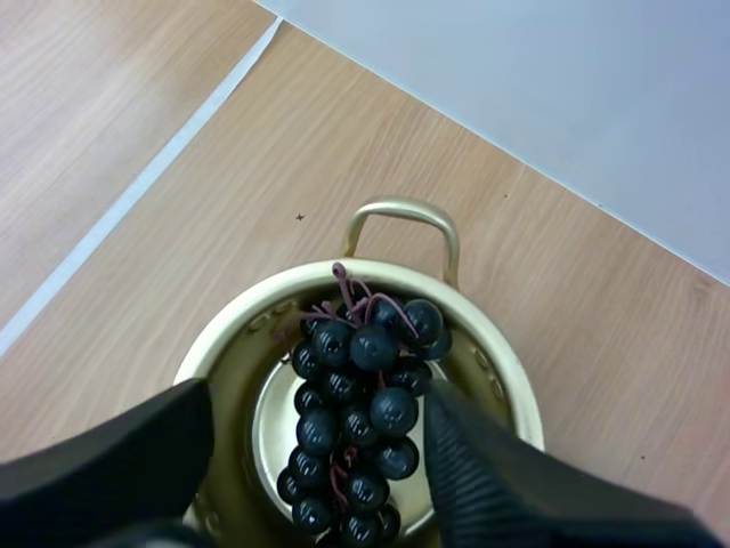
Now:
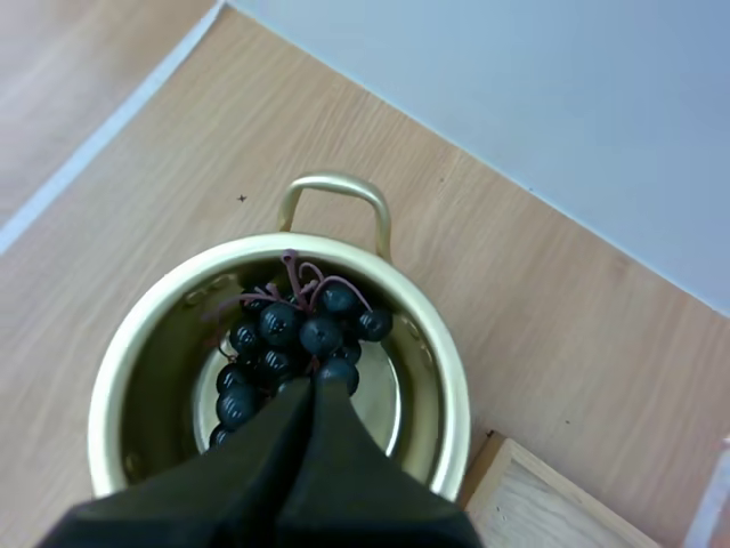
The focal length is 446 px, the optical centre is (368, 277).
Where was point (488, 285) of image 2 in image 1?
[555, 308]
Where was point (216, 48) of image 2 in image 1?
[274, 66]
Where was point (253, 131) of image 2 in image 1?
[311, 149]
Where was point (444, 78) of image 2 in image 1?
[506, 89]
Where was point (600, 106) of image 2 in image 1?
[678, 114]
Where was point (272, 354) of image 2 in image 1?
[335, 377]
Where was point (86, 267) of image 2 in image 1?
[150, 286]
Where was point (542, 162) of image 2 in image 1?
[613, 176]
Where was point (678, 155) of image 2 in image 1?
out of view
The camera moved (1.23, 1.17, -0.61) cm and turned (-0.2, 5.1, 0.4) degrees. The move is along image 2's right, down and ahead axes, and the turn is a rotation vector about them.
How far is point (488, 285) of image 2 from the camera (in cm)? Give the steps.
Same point in image 1: (555, 308)
Lens distortion: small
Without the rotation = (555, 308) rotated by (0.2, -5.1, -0.4) degrees = (510, 304)
Shift in x = 510 − 488 = 22 px
Pixels from centre = 510 − 368 = 142 px
Depth = (focal length × move right − pixels from centre × move ahead) ÷ shift = (446 × 1.23 − 142 × (-0.61)) ÷ 22 = (548.58 − (-86.62)) ÷ 22 = 635.2 ÷ 22 = 28.9 cm
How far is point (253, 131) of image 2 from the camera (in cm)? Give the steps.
Same point in image 1: (311, 149)
Lens distortion: small
Without the rotation = (311, 149) rotated by (0.2, -5.1, -0.4) degrees = (269, 146)
Shift in x = 269 − 253 = 16 px
Pixels from centre = 269 − 368 = -99 px
Depth = (focal length × move right − pixels from centre × move ahead) ÷ shift = (446 × 1.23 − (-99) × (-0.61)) ÷ 16 = (548.58 − 60.39) ÷ 16 = 488.19 ÷ 16 = 30.5 cm
